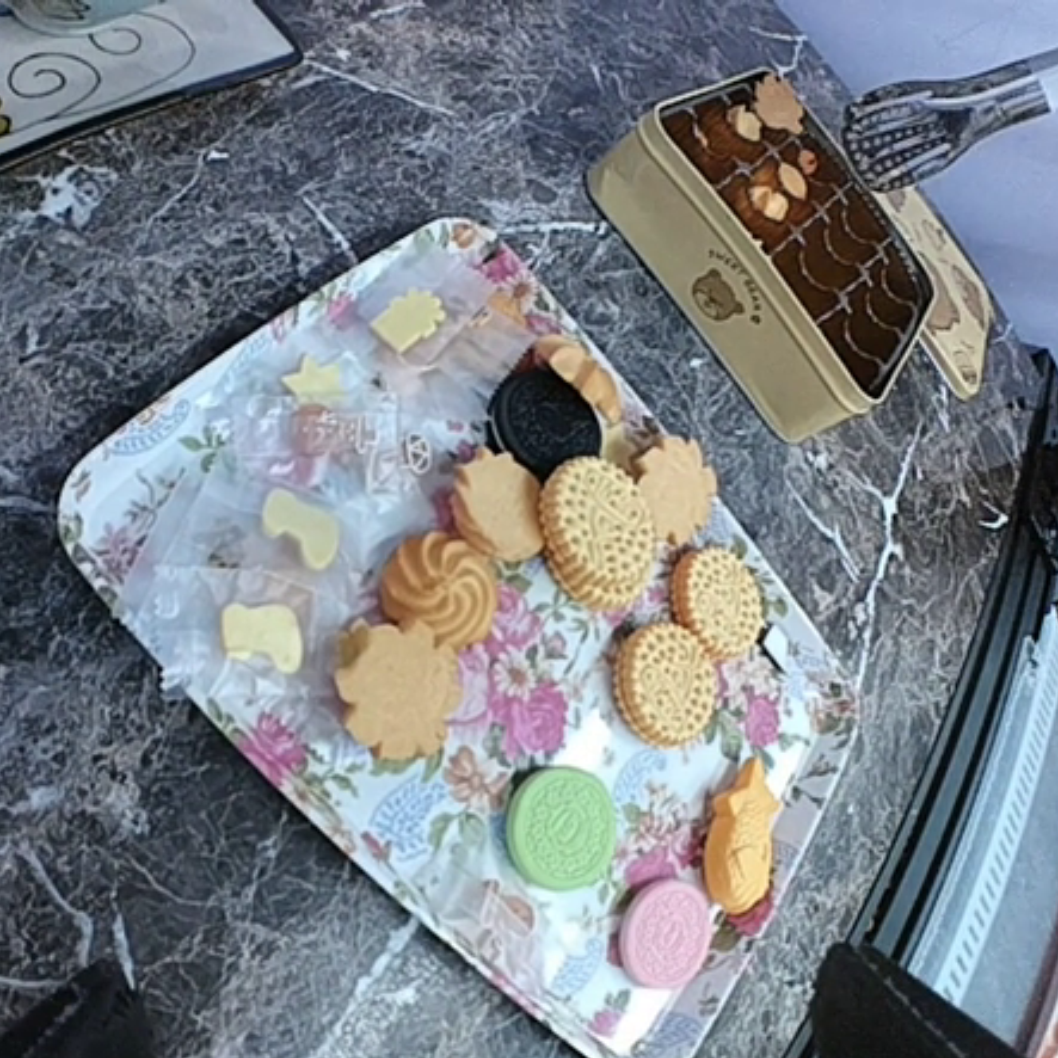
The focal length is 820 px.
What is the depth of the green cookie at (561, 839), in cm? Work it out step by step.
Actual span ≈ 4.2 cm
Opposite edges: (561, 767), (561, 889)
Apparent span = 889 - 767 = 122 px
Distance = focal length · actual span / apparent span = 820 · 4.2 / 122 = 28.2 cm
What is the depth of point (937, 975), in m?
0.369
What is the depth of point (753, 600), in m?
0.339
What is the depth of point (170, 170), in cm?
27.2
